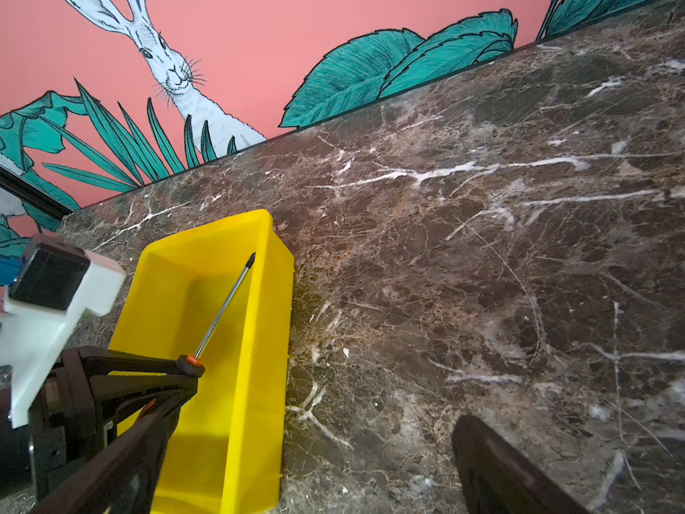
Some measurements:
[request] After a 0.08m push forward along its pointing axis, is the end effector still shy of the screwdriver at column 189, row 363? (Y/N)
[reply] Y
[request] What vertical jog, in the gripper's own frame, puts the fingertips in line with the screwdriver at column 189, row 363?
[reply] Move 0.078m down.
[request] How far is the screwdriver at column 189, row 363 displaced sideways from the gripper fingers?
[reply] Estimate: 0.090m to the left.
